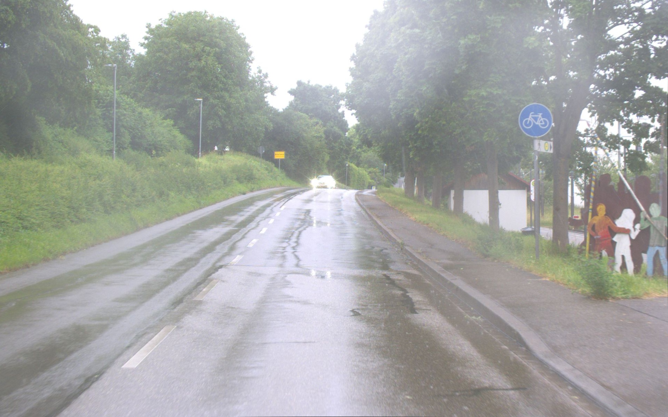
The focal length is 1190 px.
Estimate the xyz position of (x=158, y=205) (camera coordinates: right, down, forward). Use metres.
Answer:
(-6.15, 0.05, 42.21)

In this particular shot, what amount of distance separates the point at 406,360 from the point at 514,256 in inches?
489

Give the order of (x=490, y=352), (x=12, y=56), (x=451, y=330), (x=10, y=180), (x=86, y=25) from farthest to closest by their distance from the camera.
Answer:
(x=86, y=25) > (x=12, y=56) > (x=10, y=180) > (x=451, y=330) > (x=490, y=352)

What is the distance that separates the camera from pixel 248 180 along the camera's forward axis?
77.6 m

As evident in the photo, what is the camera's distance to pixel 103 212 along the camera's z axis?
31.6 m

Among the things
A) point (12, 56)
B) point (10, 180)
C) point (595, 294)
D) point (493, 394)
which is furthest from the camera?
point (12, 56)

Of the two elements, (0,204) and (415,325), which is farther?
(0,204)

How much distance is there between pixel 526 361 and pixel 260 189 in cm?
6868

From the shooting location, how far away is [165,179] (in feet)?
164

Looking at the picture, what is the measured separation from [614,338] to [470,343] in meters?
1.40

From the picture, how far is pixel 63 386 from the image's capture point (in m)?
9.11

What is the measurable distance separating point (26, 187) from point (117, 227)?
252 centimetres

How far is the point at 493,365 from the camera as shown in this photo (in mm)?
10428

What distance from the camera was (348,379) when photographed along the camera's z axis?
9641 mm

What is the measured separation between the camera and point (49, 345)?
1113cm

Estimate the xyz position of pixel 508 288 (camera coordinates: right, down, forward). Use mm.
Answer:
(2458, 1167, 16560)

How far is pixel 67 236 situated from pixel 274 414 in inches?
712

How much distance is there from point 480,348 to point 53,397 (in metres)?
4.50

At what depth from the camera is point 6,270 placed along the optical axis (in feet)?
62.3

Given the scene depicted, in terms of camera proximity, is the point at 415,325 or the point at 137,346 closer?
the point at 137,346

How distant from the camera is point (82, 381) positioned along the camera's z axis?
935 centimetres

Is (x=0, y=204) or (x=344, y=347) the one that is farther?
(x=0, y=204)

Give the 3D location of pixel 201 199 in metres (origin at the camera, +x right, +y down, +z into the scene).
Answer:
(-5.50, -0.21, 50.21)
